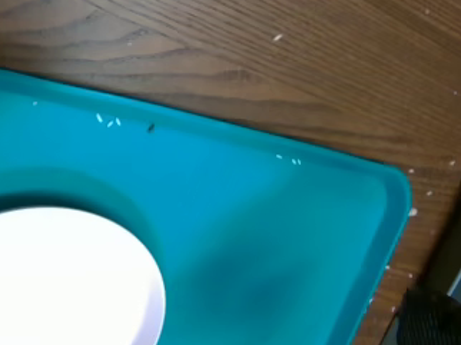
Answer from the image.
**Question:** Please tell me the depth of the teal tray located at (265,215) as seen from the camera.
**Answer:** 0.374 metres

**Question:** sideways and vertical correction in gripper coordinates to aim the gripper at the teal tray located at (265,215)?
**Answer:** 0.069 metres right, 0.149 metres down

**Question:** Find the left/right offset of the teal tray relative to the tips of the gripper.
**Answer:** 0.069 metres right

